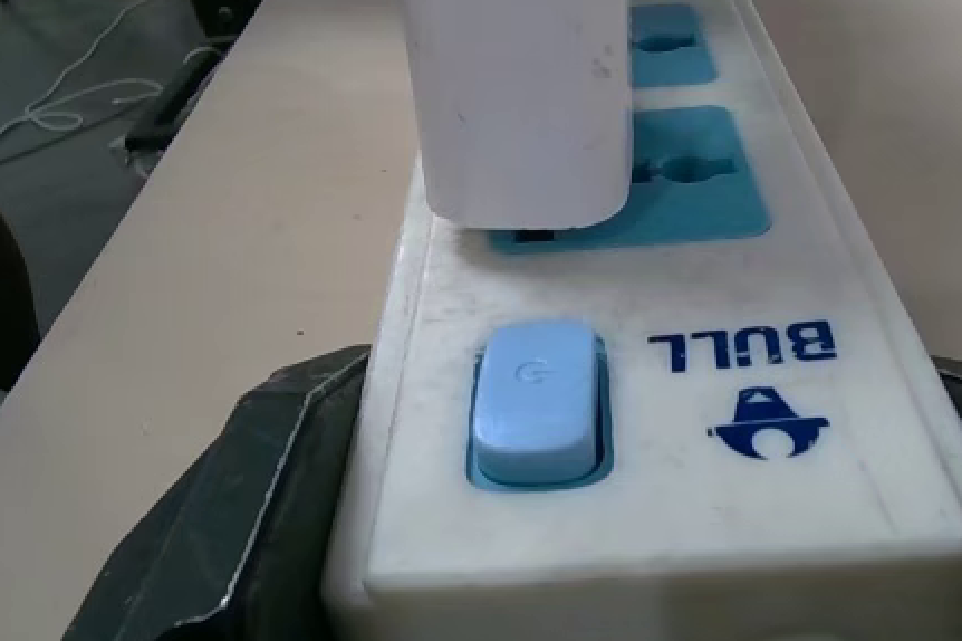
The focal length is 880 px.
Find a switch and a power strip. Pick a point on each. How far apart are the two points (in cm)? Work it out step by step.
Switch: pixel (534, 425), depth ≈ 7.1 cm
Power strip: pixel (793, 528), depth ≈ 6.6 cm
Difference in the image plane ≈ 2.1 cm
Depth difference = 7.1 - 6.6 = 0.5 cm
Distance = √(difference in the image plane² + depth difference²) = √(2.1² + 0.5²) = 2.2 cm
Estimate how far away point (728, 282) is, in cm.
8.7
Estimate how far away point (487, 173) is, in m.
0.09
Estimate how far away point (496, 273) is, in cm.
9.1
